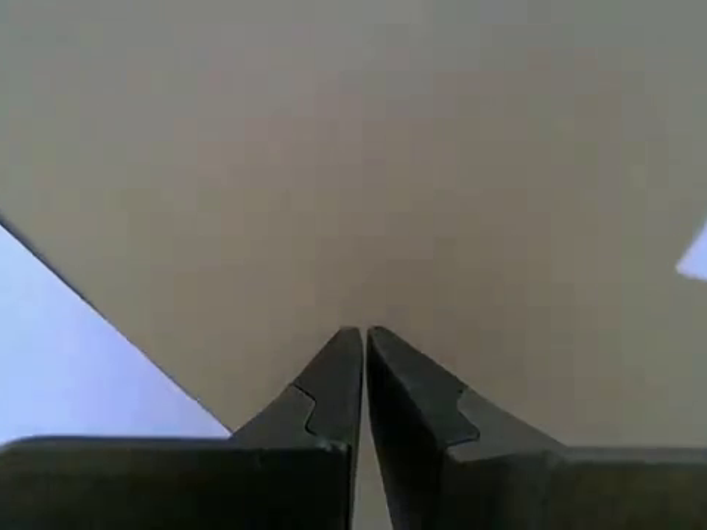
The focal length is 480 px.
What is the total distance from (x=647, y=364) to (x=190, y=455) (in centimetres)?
12.6

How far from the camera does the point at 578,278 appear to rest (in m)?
0.129

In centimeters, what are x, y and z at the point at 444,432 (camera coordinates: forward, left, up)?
(6.2, -1.1, -2.1)

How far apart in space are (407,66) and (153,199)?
0.085 m

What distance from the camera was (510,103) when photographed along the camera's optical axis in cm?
13.5

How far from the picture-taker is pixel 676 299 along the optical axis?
0.126m

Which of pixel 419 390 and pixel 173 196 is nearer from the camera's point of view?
pixel 419 390

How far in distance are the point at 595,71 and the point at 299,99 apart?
8.2 cm

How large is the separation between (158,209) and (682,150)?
0.146 meters

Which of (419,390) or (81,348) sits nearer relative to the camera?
(419,390)

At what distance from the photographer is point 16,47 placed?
0.494 ft

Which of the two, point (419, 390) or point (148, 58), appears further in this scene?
point (148, 58)

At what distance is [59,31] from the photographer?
15.0 cm

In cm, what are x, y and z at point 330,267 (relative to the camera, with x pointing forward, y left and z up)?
(13.5, 0.7, -0.1)

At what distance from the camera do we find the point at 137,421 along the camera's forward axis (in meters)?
0.135

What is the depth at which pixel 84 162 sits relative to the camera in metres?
0.145

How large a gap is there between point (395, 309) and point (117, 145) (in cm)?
10.0

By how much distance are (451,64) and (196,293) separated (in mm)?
99

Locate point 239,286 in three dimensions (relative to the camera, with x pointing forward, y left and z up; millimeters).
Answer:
(137, 33, -6)

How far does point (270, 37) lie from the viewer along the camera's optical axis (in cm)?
14.4

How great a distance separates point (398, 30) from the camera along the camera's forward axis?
140mm
